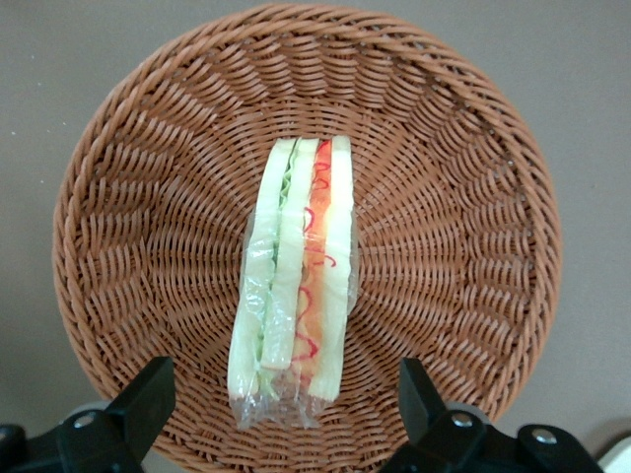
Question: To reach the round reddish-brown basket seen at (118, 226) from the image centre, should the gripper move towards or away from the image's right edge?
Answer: away from

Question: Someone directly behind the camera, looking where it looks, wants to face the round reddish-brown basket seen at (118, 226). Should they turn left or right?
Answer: left

